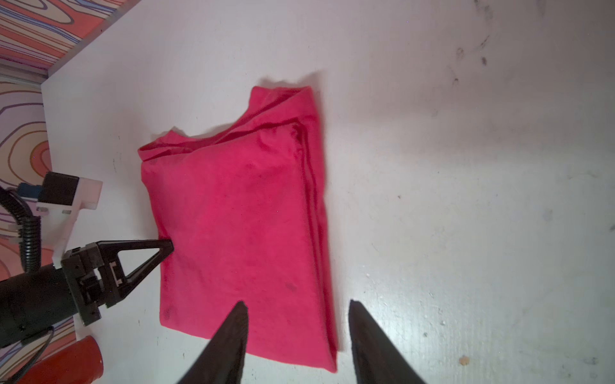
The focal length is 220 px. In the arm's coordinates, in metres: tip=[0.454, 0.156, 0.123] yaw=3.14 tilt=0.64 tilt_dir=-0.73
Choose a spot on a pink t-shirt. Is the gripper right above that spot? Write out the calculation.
Pink t-shirt: at (239, 216)
Where the gripper would land: (355, 245)
Gap right in the image ≈ -0.119 m
Gap up in the image ≈ 0.016 m
Image right, in the arm's axes = (cos(yaw), sin(yaw)) = (cos(3.14), sin(3.14)) = (-1.000, 0.002)
Image up, in the arm's axes = (-sin(yaw), cos(yaw)) = (-0.002, -1.000)
Move = gap right × image right + gap up × image up = -0.119 × (-1.000, 0.002) + 0.016 × (-0.002, -1.000) = (0.119, -0.016) m
Goal = tip + move = (0.454, 0.156) + (0.119, -0.016) = (0.573, 0.140) m
Distance to move = √(0.119² + (-0.016)²) = 0.120 m
Lined up (within 0.02 m)? 0.120 ≥ 0.02, so no
